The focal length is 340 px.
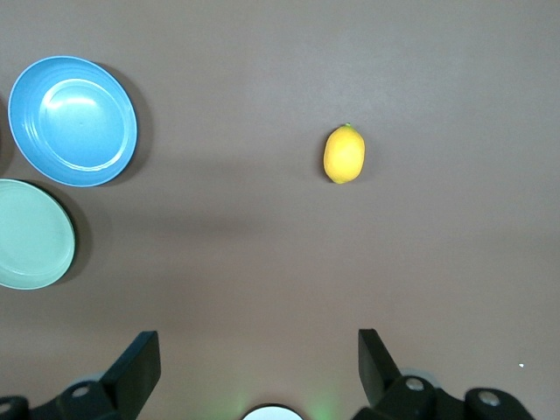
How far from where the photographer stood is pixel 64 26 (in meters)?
0.516

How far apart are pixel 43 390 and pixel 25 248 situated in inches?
12.16

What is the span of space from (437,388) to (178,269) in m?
0.552

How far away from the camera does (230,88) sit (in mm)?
533

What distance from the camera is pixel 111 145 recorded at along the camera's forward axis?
1.781ft

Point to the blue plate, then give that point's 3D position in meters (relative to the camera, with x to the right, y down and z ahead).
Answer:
(73,121), at (-0.333, -0.144, 0.537)

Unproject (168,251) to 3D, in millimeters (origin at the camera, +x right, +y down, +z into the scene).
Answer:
(-200, 71, 596)

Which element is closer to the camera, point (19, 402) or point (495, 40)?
point (19, 402)

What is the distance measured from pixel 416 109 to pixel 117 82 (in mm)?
465

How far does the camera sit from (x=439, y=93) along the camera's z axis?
1.735ft

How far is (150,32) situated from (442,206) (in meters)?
0.547

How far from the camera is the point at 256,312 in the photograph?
61.8cm

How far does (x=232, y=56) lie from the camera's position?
522 mm

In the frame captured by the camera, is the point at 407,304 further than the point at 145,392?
Yes

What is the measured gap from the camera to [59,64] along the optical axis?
509 millimetres

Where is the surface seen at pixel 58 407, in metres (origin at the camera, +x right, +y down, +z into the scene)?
(-0.065, 0.057, 0.098)

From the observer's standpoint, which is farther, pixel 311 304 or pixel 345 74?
pixel 311 304

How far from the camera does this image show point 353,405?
66.1 cm
